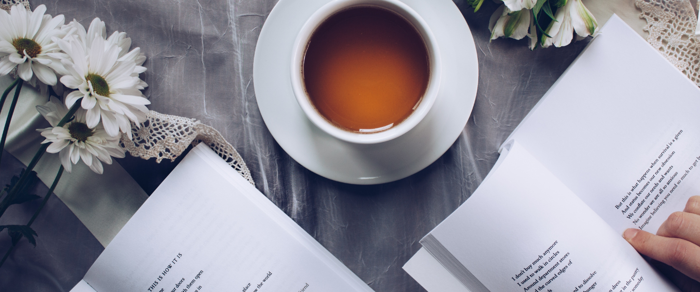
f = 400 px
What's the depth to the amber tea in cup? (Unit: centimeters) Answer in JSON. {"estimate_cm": 25.6}
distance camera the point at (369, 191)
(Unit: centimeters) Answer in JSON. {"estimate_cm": 27.0}
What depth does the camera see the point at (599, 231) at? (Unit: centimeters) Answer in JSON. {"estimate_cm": 23.9}
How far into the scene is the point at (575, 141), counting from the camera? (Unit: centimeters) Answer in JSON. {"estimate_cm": 25.4}
